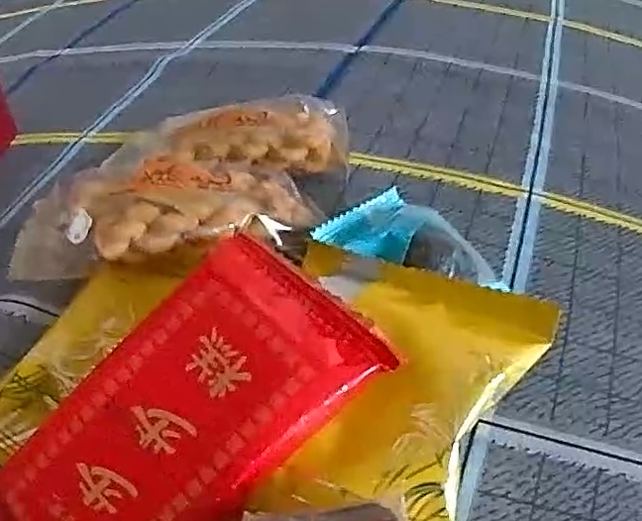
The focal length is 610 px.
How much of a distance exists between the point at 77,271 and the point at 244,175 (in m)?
0.066

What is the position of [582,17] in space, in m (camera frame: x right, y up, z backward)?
(0.179, 0.186, -0.386)

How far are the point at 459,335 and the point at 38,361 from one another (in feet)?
0.388

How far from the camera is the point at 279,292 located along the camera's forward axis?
15.2 cm

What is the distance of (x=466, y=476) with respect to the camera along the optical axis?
14.5 centimetres

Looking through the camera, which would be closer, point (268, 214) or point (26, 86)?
point (268, 214)

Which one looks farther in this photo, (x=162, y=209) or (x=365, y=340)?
(x=162, y=209)

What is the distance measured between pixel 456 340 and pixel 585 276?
0.257 feet

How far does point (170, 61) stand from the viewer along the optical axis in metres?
0.342

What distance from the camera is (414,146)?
254mm

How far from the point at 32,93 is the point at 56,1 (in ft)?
0.719

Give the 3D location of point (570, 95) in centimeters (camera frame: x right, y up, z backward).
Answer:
(12.5, 9.2, -29.2)

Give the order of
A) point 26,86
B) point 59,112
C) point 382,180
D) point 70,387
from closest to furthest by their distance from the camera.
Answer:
point 70,387
point 382,180
point 59,112
point 26,86

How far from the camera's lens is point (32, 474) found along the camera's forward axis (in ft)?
0.436

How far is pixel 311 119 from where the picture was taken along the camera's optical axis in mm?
239

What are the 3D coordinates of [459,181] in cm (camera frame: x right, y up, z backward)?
(5.3, 3.2, -23.5)

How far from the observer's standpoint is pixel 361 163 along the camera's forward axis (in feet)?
0.807

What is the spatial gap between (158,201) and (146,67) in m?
0.196

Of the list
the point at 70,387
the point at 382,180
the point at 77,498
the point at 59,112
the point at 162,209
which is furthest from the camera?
the point at 59,112

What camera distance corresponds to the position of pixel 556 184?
23.3 centimetres

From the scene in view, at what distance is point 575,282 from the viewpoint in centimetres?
19.4

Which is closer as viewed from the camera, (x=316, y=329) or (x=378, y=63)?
(x=316, y=329)

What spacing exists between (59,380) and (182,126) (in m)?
0.125
